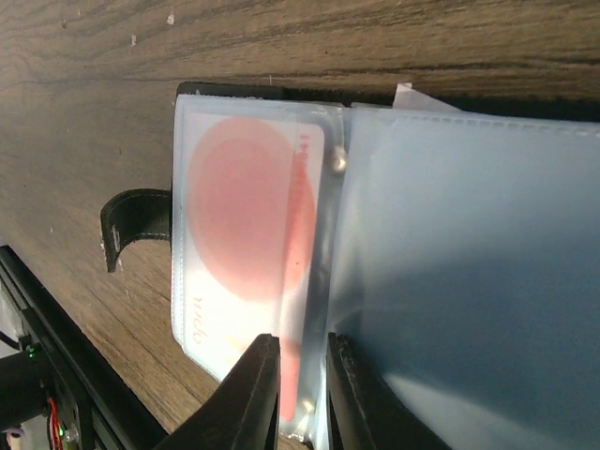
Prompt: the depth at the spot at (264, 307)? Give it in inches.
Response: 4.1 inches

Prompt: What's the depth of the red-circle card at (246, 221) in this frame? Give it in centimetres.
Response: 10.5 centimetres

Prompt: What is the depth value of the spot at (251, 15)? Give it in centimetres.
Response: 10.7 centimetres

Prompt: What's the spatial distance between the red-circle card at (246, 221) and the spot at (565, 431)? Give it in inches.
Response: 3.2 inches

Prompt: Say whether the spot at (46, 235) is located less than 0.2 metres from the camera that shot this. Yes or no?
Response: No

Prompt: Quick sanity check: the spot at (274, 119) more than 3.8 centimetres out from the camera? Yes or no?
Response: Yes

